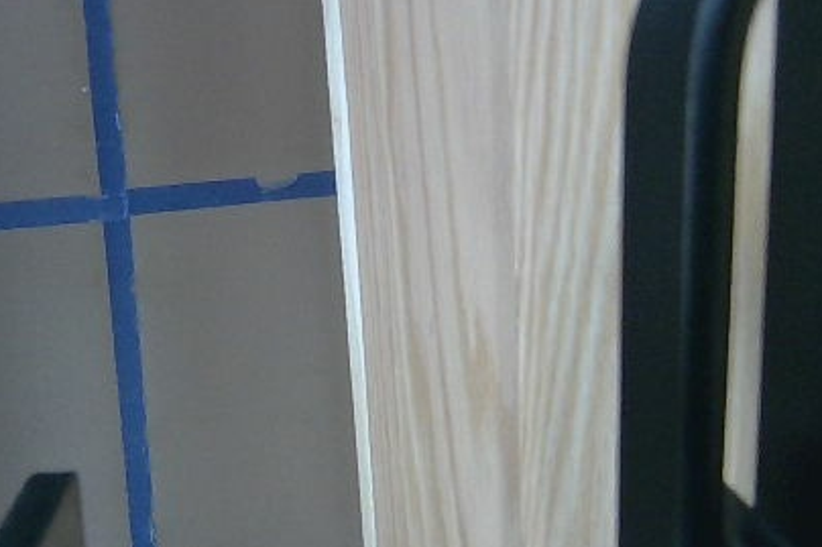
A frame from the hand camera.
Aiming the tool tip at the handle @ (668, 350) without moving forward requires 33mm right and 37mm up.
